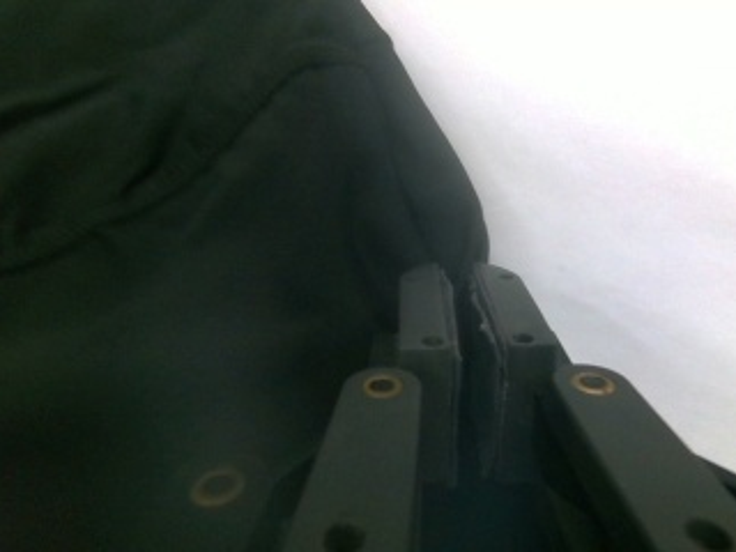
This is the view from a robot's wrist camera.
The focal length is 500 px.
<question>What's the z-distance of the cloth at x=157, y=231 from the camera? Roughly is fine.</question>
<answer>0.15m, roughly.</answer>
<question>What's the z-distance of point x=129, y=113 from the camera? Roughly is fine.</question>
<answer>0.17m, roughly.</answer>
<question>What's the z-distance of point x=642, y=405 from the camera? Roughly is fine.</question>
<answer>0.06m, roughly.</answer>
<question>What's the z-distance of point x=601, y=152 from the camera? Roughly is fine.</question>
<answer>0.15m, roughly.</answer>
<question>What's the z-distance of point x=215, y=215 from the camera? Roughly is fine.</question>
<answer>0.15m, roughly.</answer>
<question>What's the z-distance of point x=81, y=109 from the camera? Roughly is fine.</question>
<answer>0.17m, roughly.</answer>
